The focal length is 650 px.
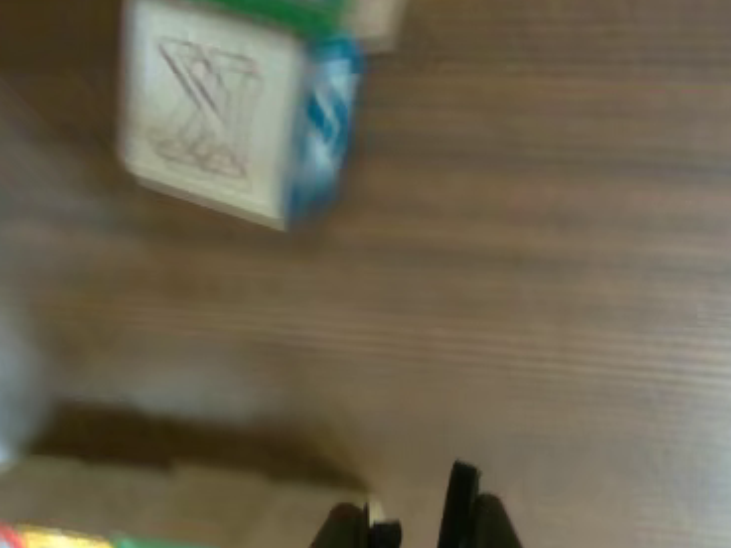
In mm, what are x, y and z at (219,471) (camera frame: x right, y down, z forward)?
(-41, 56, 179)

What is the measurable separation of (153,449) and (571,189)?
13.4 cm

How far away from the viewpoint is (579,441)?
0.147 m

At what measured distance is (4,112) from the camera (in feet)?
0.518

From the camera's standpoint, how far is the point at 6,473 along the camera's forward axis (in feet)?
0.625

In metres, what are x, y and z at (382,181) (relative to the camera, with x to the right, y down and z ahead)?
(0.004, -0.019, 0.138)

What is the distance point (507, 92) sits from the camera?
0.125 meters

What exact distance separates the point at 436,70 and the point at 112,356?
115mm

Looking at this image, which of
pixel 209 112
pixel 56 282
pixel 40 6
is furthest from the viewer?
pixel 56 282

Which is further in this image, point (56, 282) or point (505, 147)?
point (56, 282)

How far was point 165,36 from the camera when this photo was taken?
10.8 centimetres

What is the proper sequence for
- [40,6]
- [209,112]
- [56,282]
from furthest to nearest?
[56,282] → [40,6] → [209,112]

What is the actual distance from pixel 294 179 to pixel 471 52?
4.3 cm

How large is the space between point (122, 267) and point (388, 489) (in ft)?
0.293

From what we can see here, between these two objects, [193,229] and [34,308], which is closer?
[193,229]

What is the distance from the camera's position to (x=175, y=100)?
0.365 feet

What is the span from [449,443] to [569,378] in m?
0.034

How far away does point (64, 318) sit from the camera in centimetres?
17.6

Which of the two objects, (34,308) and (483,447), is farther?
(34,308)

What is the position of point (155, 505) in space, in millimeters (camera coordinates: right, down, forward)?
(-56, 62, 169)

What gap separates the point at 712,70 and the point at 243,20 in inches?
3.21

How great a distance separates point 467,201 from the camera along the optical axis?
13.5cm

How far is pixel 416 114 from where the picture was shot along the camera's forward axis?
0.431 feet
